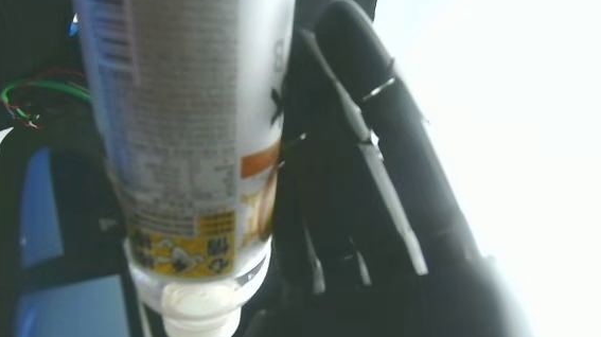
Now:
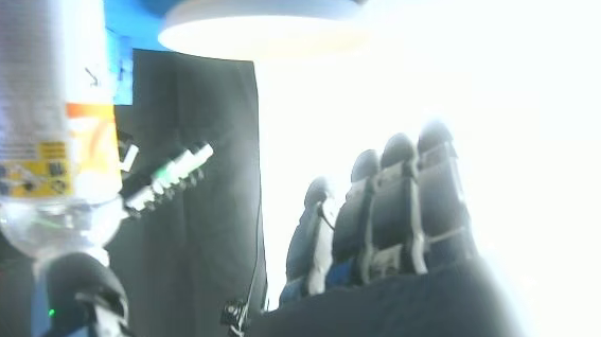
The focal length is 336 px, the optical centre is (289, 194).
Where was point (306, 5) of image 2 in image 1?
out of view
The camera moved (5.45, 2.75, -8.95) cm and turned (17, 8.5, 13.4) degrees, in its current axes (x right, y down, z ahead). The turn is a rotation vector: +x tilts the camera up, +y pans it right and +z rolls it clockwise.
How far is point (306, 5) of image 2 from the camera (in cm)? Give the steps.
Same point in image 1: out of view, so can't triangulate
Estimated depth ≈ 21.0 cm
